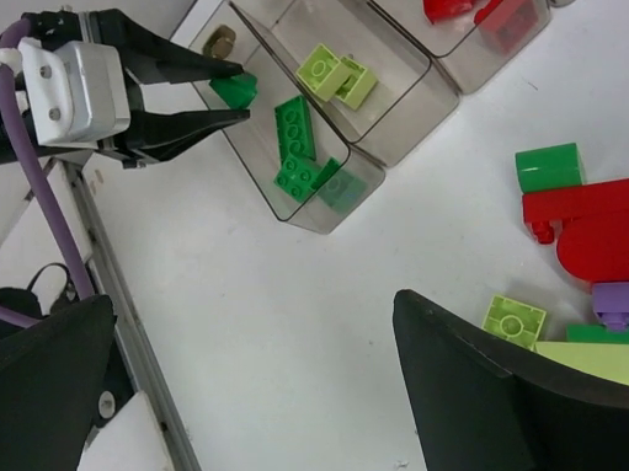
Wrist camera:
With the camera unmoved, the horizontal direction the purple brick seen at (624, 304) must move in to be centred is left.
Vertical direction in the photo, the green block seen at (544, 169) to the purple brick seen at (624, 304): down.
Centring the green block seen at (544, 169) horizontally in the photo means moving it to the left.
